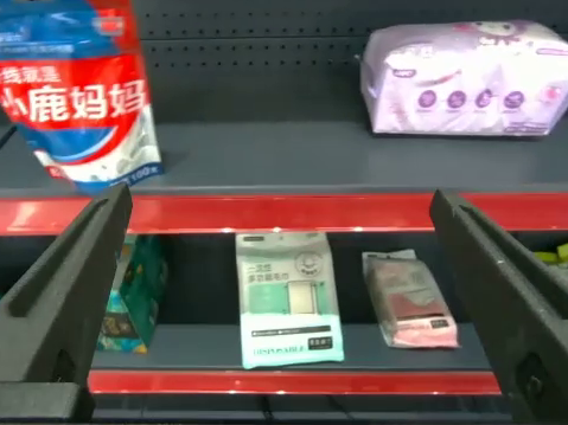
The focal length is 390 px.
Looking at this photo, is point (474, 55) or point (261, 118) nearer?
point (474, 55)

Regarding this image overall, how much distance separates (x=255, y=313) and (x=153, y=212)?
1.186 feet

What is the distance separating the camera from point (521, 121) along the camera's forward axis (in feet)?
1.47

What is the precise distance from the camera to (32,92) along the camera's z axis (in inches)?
13.20

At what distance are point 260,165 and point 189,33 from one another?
11.86 inches

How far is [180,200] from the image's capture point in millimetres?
400

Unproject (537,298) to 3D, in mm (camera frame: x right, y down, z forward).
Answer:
(55, 19, 89)

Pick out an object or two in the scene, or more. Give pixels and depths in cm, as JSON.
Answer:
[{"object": "pink packet", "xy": [409, 301], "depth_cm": 75.7}, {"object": "green-and-white packet", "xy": [287, 300], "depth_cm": 71.5}, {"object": "pouch", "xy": [65, 98], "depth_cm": 33.9}]

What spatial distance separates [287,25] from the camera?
599 mm

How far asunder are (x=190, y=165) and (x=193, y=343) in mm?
445

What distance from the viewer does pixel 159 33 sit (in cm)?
59.6

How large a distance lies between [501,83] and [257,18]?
35.1cm

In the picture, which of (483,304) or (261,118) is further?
(261,118)

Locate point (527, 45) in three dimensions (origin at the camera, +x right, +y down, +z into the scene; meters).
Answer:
(0.241, -0.167, 0.409)

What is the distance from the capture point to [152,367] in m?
0.71

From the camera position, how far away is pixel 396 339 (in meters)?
0.71

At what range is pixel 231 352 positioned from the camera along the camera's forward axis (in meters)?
0.73

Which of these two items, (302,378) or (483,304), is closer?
(483,304)
